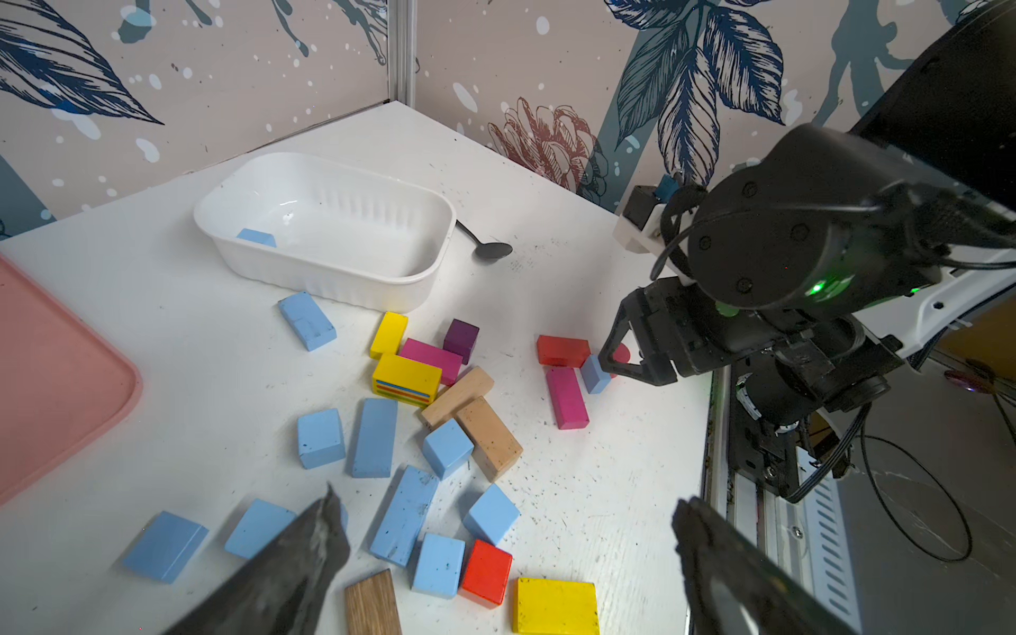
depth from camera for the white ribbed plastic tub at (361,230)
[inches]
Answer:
Around 18.6 inches.
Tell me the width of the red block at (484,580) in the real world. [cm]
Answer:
Probably around 3.0 centimeters.
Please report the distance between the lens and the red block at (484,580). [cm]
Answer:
It's roughly 24.3 centimeters from the lens.
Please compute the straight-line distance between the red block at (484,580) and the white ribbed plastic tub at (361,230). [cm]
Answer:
Somewhere around 39.6 centimeters.
